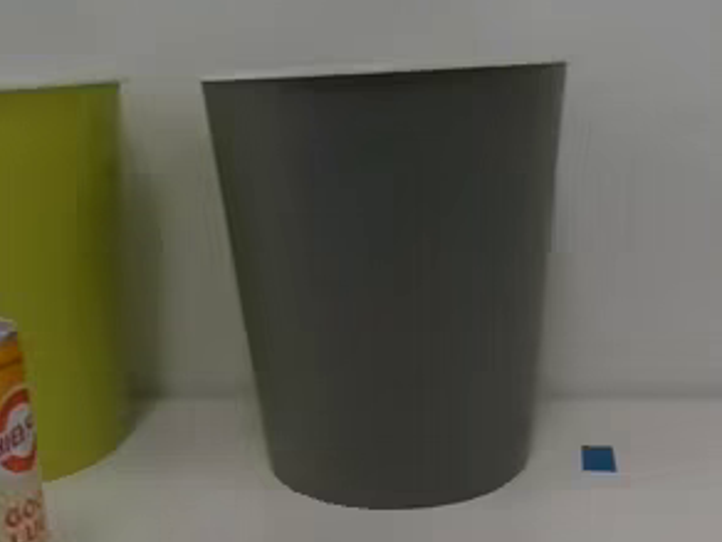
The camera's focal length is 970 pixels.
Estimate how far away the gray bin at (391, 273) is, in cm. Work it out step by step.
Physical span ≈ 22.6 cm
Edges: (385, 71), (406, 506)
Apparent span = √((406 − 385)² + (506 − 71)²) = 436 px
Depth = focal length × physical span / apparent span = 970 × 22.6 / 436 = 50.3 cm
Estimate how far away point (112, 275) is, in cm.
60.0
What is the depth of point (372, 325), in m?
0.487
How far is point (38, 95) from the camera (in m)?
0.509
